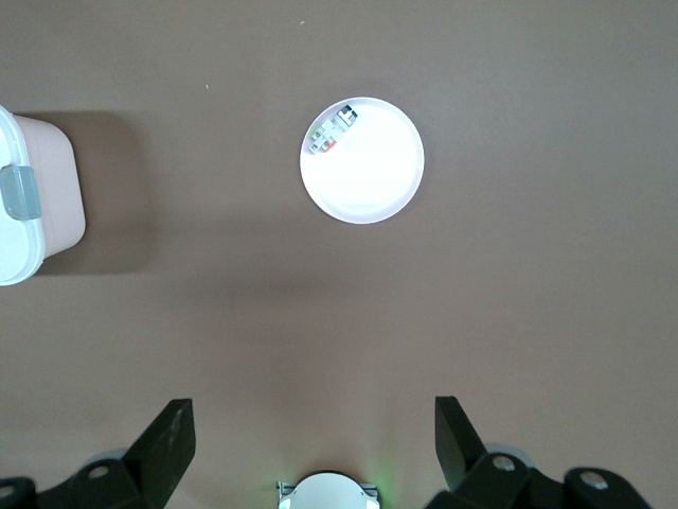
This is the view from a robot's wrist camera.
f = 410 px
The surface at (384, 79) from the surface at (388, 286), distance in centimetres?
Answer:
31.8 cm
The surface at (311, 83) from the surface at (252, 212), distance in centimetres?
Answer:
21.5 cm
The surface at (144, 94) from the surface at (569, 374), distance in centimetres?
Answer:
82.3 cm
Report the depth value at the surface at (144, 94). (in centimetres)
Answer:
61.4 cm
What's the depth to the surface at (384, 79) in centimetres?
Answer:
59.8 cm
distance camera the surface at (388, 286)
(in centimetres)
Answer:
67.0 cm
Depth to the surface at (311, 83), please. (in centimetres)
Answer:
60.3 cm
